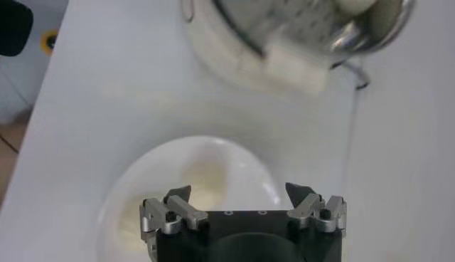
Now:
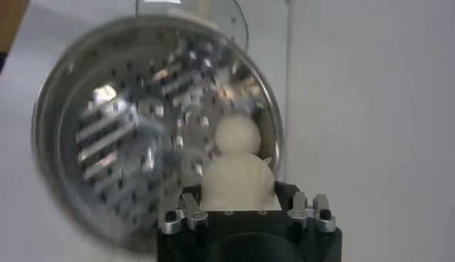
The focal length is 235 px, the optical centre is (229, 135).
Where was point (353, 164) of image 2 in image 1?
out of view
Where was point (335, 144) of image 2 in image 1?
[440, 33]
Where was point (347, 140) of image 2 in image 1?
out of view
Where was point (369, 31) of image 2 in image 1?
out of view
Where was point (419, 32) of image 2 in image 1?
out of view
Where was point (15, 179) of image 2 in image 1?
[120, 10]
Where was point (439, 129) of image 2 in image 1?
out of view
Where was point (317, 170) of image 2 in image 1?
[407, 65]
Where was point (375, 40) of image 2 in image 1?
out of view
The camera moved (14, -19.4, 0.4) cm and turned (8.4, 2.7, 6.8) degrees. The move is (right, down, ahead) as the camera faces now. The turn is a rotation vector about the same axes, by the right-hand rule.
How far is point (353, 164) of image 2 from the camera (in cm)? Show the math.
Match in image 1: out of view, so can't triangulate
Depth by eye: about 45.0 cm
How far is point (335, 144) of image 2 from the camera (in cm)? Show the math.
Match in image 1: (440, 33)
Lens distortion: small
Without the rotation = (440, 33) rotated by (-8.4, -2.7, -6.8) degrees = (400, 54)
Disparity in y = 54 - 144 = -90 px
Pixels from centre = 54 - 135 = -81 px
Depth = (focal length * move down - pixels from centre * move ahead) / disparity = (235 * (-19.4) - (-81) * 0.4) / (-90) = (-4559 - (-32.4)) / (-90) = -4526.6 / (-90) = 50.3 cm
